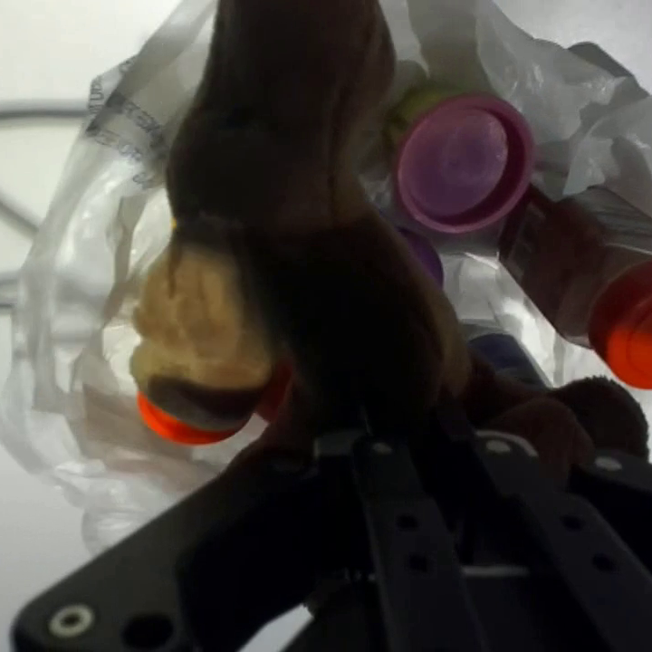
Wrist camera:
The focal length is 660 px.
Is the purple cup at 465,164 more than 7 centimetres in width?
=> No.
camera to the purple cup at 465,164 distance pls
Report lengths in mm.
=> 244 millimetres.
